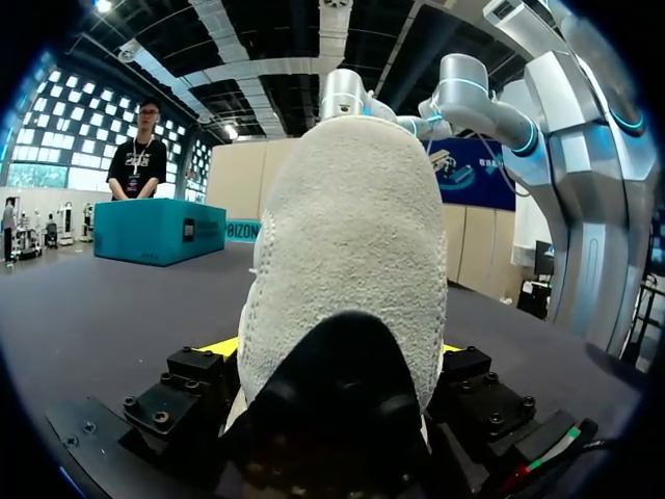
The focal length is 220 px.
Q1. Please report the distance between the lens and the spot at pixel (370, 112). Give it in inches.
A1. 17.9 in

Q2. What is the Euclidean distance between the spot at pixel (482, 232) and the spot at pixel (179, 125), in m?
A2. 8.256 m

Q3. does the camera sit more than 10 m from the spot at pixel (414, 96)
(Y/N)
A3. N

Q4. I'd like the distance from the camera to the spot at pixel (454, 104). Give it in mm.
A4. 329 mm

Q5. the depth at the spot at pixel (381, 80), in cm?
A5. 394.9 cm

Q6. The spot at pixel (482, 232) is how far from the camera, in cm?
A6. 211.4 cm

